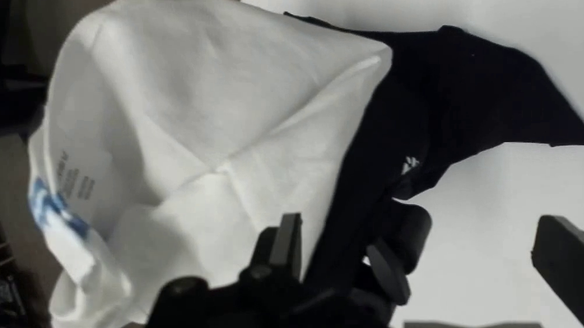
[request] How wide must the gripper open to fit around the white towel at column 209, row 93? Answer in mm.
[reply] about 160 millimetres
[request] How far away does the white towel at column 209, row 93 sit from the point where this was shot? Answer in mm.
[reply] about 242 millimetres
